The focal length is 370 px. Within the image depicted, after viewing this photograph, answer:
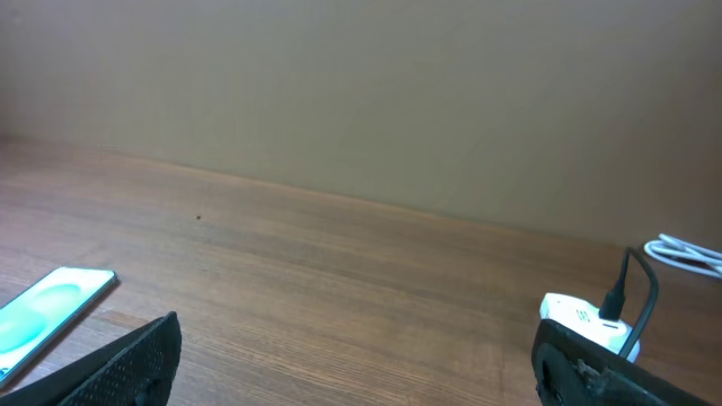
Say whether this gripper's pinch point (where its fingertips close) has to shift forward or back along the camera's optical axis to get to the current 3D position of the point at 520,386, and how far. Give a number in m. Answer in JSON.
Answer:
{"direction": "forward", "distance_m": 0.222}

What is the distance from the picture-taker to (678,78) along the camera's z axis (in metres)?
0.470

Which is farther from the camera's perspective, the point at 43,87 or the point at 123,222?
the point at 43,87

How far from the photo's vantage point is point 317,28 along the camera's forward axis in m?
0.563

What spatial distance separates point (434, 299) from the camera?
416 mm

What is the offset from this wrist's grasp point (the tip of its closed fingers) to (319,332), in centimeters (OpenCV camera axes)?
(-3.6, 9.2, 26.1)

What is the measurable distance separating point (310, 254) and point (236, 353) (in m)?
0.176

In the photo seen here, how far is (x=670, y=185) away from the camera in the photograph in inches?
20.50

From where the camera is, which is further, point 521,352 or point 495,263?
point 495,263

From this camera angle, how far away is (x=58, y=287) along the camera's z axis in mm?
370

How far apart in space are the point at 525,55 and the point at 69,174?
774 mm

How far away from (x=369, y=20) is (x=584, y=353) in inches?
21.82

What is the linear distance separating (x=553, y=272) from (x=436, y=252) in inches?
6.16

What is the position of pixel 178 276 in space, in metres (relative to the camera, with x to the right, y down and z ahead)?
(-0.202, 0.085, 0.413)

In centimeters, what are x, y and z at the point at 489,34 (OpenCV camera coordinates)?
(18.3, -23.4, 50.7)

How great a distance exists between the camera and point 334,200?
0.640 meters

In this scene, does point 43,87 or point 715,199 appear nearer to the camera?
point 715,199

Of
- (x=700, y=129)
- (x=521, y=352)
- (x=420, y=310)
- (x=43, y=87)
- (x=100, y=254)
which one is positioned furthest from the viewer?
(x=43, y=87)

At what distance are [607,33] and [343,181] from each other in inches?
17.11

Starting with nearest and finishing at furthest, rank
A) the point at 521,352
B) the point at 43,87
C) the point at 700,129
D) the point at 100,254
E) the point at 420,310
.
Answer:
the point at 521,352 → the point at 420,310 → the point at 100,254 → the point at 700,129 → the point at 43,87

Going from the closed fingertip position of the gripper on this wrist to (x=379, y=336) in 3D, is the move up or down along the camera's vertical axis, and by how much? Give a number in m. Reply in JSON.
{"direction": "down", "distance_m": 0.097}

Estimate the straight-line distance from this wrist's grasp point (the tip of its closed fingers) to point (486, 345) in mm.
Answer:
311

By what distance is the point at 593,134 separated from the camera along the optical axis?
0.521 meters

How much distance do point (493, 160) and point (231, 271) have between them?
41.4 cm

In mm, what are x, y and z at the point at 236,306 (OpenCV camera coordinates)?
(-126, 108, 379)

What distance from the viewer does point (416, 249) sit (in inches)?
20.15

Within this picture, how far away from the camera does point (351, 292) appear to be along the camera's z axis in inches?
16.30
